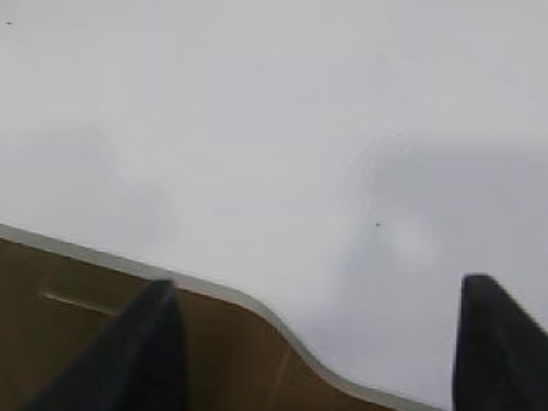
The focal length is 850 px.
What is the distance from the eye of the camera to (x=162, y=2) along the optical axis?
45.4 centimetres

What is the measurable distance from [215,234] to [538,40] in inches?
7.79

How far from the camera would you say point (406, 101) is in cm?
41.5

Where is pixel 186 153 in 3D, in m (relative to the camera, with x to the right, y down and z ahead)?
(-0.041, -0.025, 0.403)

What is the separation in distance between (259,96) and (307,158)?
44mm

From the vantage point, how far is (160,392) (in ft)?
0.34

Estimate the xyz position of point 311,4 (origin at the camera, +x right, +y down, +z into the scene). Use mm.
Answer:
(20, -108, 450)

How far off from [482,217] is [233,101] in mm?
133

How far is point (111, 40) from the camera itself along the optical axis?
441mm

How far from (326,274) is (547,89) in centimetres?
15.1

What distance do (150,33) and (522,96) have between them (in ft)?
0.63

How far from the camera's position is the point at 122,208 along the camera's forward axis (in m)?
0.39

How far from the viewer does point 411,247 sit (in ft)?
1.23

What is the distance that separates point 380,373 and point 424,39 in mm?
182

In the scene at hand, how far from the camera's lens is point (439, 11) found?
44.5cm

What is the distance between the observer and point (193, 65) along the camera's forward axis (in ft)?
1.41

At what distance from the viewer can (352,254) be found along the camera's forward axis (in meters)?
0.37

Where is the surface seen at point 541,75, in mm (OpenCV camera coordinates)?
(135, -66, 420)
